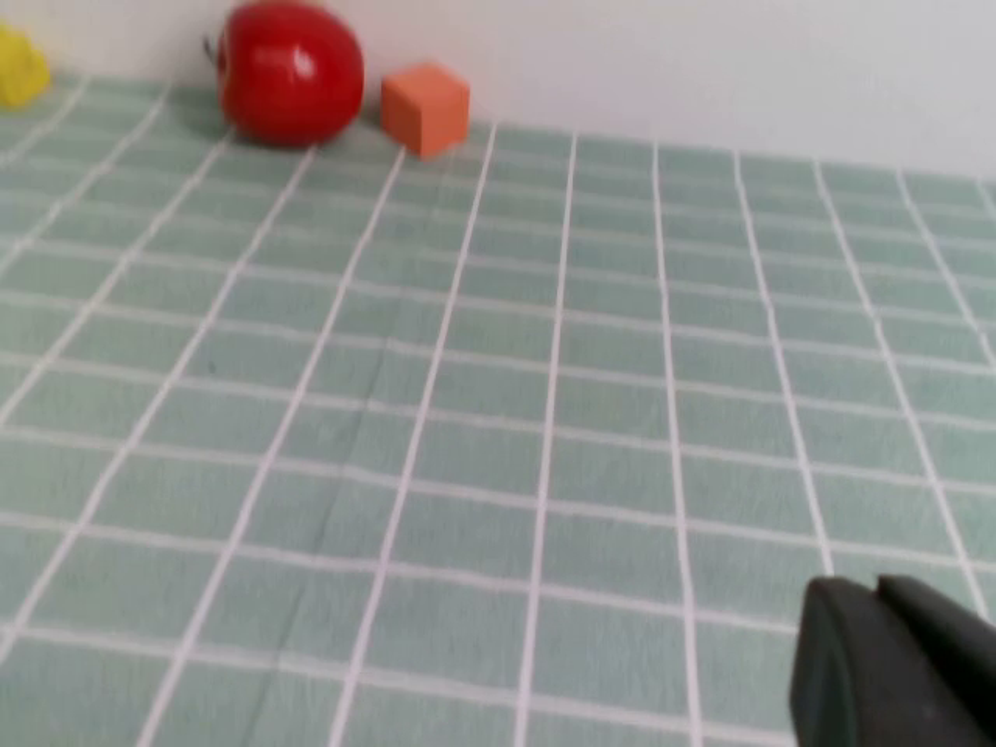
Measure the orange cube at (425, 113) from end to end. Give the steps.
Physical size ≈ 5.3 cm
Edge pixels: (425, 64), (425, 157)
Apparent size = 157 - 64 = 93 px
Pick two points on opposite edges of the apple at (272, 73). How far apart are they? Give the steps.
Physical size ≈ 7.4 cm
Edge pixels: (217, 73), (363, 73)
Apparent size = 363 - 217 = 146 px
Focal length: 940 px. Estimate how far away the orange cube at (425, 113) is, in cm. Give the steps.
Depth = focal length * physical size / apparent size = 940 * 5.3 / 93 = 53.6 cm
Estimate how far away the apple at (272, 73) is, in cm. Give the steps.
Depth = focal length * physical size / apparent size = 940 * 7.4 / 146 = 47.6 cm
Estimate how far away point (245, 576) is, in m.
0.278
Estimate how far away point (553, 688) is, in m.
0.259
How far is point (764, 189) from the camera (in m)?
0.503
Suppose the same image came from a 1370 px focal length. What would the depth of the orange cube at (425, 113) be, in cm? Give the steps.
Depth = focal length * physical size / apparent size = 1370 * 5.3 / 93 = 78.1 cm
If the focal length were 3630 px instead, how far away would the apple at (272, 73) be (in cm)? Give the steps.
Depth = focal length * physical size / apparent size = 3630 * 7.4 / 146 = 184.0 cm
